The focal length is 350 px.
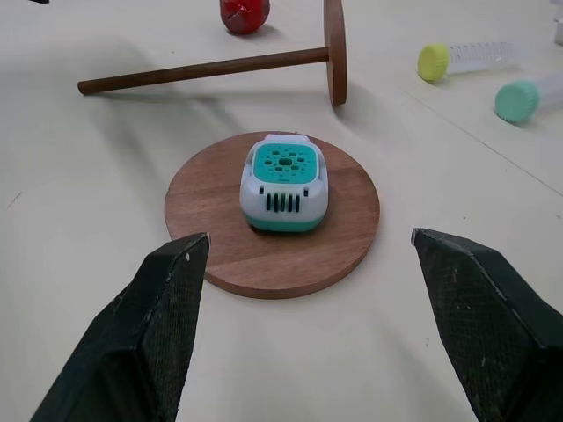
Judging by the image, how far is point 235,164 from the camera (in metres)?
0.250

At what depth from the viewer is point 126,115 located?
30.9 cm

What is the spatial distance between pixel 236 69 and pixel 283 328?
0.228 metres

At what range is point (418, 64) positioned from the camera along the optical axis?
1.194ft

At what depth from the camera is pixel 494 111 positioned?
12.60 inches

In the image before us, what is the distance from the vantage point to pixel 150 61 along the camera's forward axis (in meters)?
0.381

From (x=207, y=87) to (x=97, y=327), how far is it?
1.047 feet

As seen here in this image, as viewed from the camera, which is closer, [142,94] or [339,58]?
[339,58]

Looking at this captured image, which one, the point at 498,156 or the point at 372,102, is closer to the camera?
the point at 498,156

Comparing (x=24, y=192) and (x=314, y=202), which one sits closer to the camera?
(x=314, y=202)

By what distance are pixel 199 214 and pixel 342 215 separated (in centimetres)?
9.0

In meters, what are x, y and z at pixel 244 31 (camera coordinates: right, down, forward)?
(-0.039, -0.221, 0.424)

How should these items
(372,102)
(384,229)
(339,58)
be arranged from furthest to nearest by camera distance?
(372,102)
(339,58)
(384,229)

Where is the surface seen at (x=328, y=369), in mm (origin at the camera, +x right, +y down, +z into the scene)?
(25, 77, 167)

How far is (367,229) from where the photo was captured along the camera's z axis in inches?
8.42

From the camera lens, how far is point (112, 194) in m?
0.244

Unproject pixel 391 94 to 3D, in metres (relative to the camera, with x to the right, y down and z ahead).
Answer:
(0.113, -0.116, 0.344)

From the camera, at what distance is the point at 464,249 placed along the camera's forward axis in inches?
3.06

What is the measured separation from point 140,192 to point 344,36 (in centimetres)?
20.2

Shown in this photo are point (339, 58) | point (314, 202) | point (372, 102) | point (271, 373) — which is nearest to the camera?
point (271, 373)

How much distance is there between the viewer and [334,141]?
28.9 centimetres

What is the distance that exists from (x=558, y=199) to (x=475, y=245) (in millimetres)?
237

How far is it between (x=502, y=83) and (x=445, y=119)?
0.105 metres
